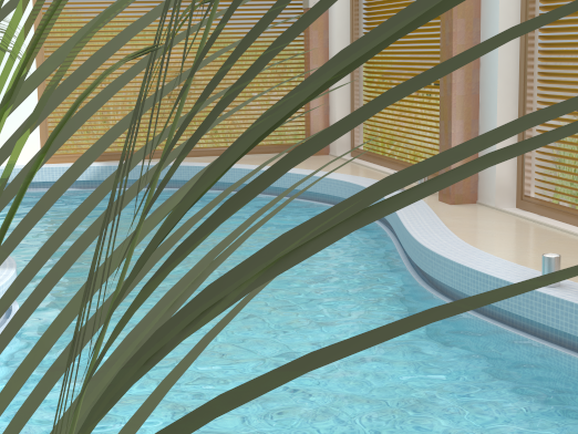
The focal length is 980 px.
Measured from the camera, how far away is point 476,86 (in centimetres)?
1001

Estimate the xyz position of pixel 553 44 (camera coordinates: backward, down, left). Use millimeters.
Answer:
(-9541, -1641, -2506)

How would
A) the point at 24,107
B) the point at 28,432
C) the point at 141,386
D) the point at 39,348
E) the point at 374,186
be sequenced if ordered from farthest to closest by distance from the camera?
the point at 24,107 > the point at 141,386 > the point at 28,432 > the point at 39,348 > the point at 374,186

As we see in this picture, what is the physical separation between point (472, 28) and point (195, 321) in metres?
9.96

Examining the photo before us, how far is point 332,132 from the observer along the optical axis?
0.87 feet

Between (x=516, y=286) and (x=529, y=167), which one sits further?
(x=529, y=167)

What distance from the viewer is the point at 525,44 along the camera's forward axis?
31.3 ft

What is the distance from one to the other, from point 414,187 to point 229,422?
491 cm

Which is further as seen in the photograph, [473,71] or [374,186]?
[473,71]

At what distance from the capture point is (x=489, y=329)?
665 cm

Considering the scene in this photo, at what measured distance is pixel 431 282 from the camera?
26.1ft

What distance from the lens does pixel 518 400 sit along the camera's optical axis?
17.5 feet

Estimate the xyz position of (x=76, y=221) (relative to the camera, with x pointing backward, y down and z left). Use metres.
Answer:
(-0.73, 0.00, 0.16)

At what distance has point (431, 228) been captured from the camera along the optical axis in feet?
27.7

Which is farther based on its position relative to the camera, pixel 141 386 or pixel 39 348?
pixel 141 386

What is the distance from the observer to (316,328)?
669 cm

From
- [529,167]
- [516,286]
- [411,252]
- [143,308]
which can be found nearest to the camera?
[516,286]

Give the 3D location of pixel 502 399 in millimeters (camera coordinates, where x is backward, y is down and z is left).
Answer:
(-5350, 973, -1134)

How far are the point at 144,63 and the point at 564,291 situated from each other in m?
5.81

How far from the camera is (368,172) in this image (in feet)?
42.2

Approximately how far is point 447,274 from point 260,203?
16.6 feet

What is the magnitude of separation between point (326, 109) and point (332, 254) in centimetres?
607

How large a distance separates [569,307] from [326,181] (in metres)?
5.98
